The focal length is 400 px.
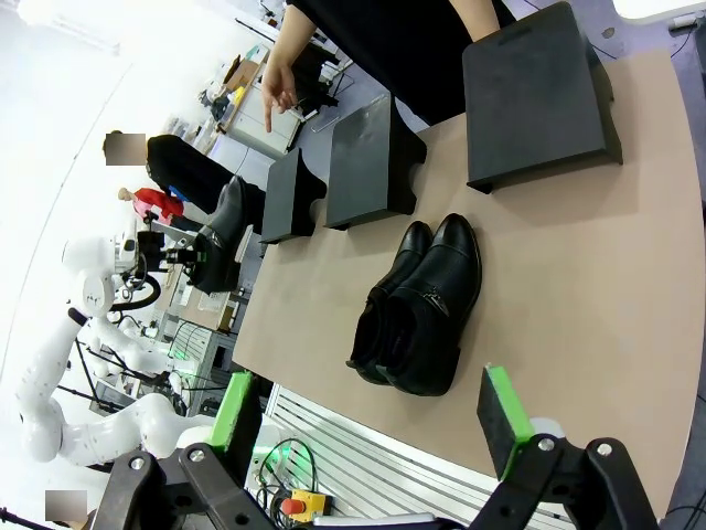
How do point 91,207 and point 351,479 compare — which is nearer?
point 351,479

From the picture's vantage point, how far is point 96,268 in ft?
2.37

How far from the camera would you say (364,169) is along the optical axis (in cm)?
76.1

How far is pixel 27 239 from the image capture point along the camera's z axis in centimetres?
360.5

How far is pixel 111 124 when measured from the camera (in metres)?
4.08

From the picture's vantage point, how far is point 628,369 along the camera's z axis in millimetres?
332

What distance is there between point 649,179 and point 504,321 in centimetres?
25.8

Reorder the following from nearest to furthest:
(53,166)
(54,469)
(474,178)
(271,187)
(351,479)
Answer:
1. (474,178)
2. (351,479)
3. (271,187)
4. (54,469)
5. (53,166)

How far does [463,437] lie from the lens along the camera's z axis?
1.524 ft

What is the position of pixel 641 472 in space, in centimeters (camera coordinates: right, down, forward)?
(27.4, 19.0, 27.6)

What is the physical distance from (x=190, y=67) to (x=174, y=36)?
1.607ft

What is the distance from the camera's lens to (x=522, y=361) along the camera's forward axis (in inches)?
17.39

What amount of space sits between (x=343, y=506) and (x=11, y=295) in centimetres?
485.1

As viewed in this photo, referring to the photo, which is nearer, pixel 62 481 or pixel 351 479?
pixel 351 479

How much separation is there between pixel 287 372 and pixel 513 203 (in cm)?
61.3

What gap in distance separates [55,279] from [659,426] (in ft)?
17.31

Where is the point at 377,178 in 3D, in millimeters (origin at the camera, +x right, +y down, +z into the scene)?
(44, -174, 722)

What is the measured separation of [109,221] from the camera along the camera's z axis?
4.28m

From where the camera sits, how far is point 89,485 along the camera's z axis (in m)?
3.03

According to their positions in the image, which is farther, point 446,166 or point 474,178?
point 446,166

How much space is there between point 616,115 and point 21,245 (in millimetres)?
5317

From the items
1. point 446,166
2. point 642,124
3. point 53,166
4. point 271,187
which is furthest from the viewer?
point 53,166

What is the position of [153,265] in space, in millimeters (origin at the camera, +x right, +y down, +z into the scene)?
(-444, -17, 812)
